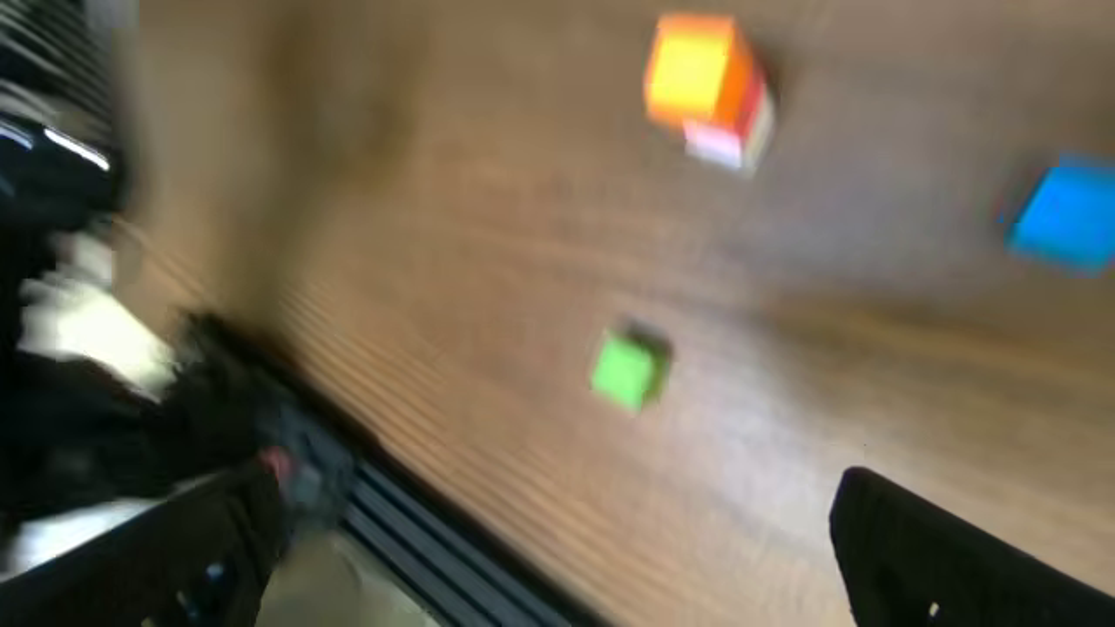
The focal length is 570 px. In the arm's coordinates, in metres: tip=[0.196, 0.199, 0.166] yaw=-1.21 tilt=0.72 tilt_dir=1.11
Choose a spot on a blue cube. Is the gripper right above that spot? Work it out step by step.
Blue cube: pixel (1065, 213)
Spot straight below the gripper: (765, 394)
Gap right in the image ≈ 0.096 m
Gap up in the image ≈ 0.068 m
Image right, in the arm's axes = (cos(yaw), sin(yaw)) = (cos(-1.21), sin(-1.21)) = (0.353, -0.936)
Image up, in the arm's axes = (-sin(yaw), cos(yaw)) = (0.936, 0.353)
Move = gap right × image right + gap up × image up = 0.096 × (0.353, -0.936) + 0.068 × (0.936, 0.353) = (0.098, -0.066) m
Goal = tip + move = (0.196, 0.199) + (0.098, -0.066) = (0.294, 0.133) m
Length of the move = √(0.098² + (-0.066)²) = 0.118 m
Lined up (within 0.02 m)? 0.118 ≥ 0.02, so no
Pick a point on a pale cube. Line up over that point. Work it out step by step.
Pale cube: pixel (732, 134)
Spot straight below the gripper: (765, 394)
Gap right in the image ≈ -0.005 m
Gap up in the image ≈ 0.103 m
Image right, in the arm's axes = (cos(yaw), sin(yaw)) = (cos(-1.21), sin(-1.21)) = (0.353, -0.936)
Image up, in the arm's axes = (-sin(yaw), cos(yaw)) = (0.936, 0.353)
Move = gap right × image right + gap up × image up = -0.005 × (0.353, -0.936) + 0.103 × (0.936, 0.353) = (0.095, 0.041) m
Goal = tip + move = (0.196, 0.199) + (0.095, 0.041) = (0.291, 0.240) m
Length of the move = √(0.095² + 0.041²) = 0.103 m
Lined up to begin with (within 0.02 m)? 0.103 ≥ 0.02, so no
